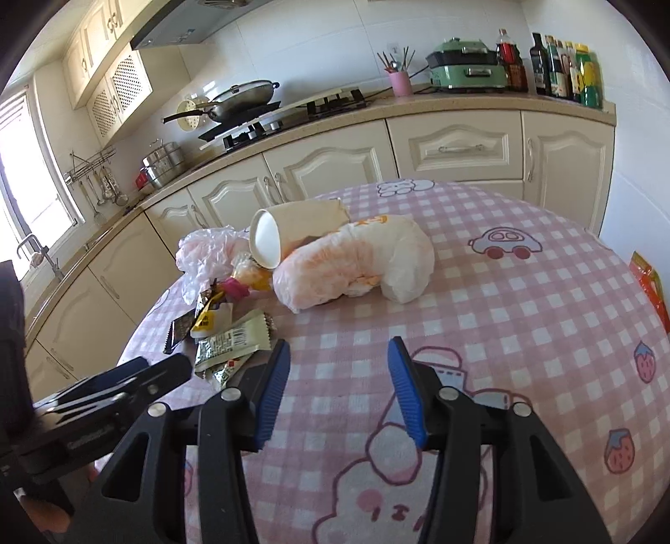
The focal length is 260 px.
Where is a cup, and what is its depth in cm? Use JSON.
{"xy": [280, 229], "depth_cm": 20.1}
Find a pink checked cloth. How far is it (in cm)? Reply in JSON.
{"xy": [529, 310], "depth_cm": 14.1}
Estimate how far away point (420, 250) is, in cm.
18.1
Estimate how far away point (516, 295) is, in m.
0.15
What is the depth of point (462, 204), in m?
0.26
